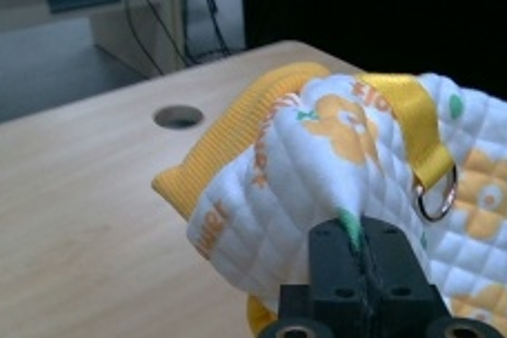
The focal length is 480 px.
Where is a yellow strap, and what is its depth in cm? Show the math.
Position in the image: (408, 98)
Opposite edges: (388, 75), (443, 171)
Apparent size = √((443 − 388)² + (171 − 75)²) = 111 px
Actual size ≈ 3.7 cm
Depth = focal length × actual size ÷ apparent size = 480 × 3.7 ÷ 111 = 16.0 cm
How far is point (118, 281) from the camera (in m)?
0.318
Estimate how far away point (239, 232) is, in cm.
13.5
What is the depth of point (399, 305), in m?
0.075
